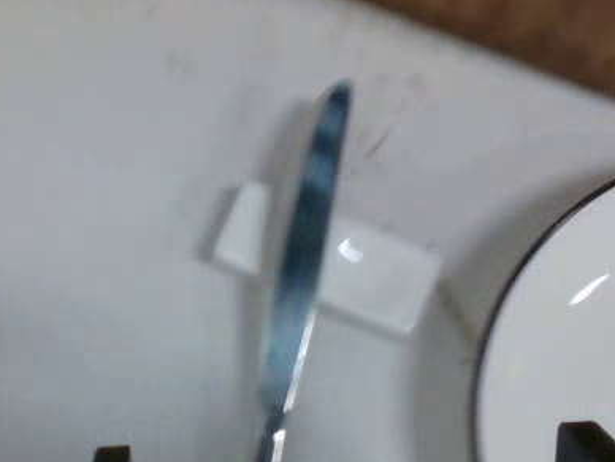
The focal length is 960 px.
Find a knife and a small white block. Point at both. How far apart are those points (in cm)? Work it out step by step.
Knife: pixel (297, 288), depth: about 32.6 cm
Small white block: pixel (385, 281), depth: about 32.2 cm
Offset across the image: about 2.9 cm
Depth offset = 32.6 - 32.2 = 0.4 cm
Distance = sqrt(offset across the image^2 + depth offset^2) = sqrt(2.9^2 + 0.4^2) = 2.9 cm
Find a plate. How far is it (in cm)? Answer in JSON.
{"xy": [598, 369], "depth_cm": 32.0}
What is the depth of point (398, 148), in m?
0.347
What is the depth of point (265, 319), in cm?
34.0
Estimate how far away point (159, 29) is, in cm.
36.3
